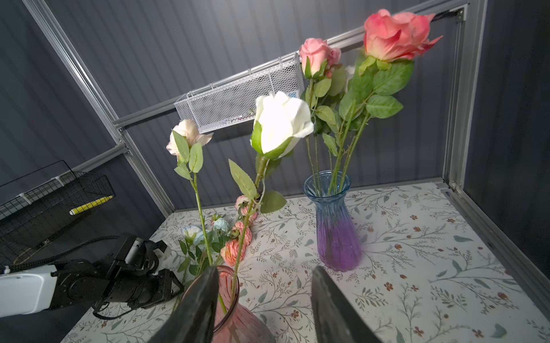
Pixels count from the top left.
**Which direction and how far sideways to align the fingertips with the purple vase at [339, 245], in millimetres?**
171 millimetres to the right

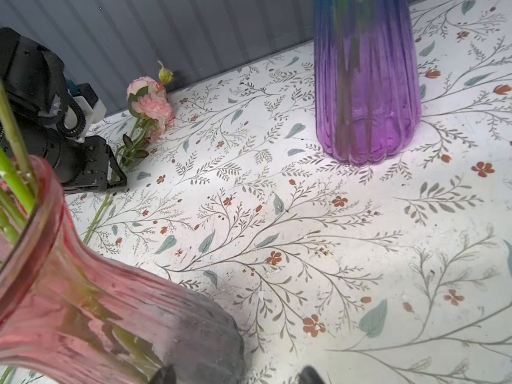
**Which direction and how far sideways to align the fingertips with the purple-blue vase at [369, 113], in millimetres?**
128 millimetres to the right

